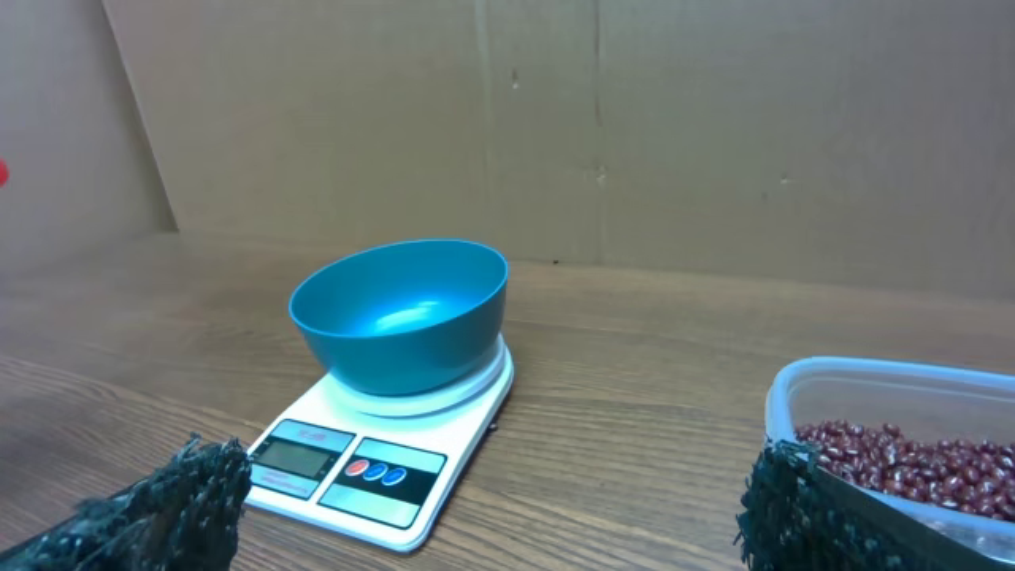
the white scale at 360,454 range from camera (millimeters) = 348
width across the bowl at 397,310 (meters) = 0.139
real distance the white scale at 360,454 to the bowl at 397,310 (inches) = 6.0
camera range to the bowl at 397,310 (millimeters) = 472
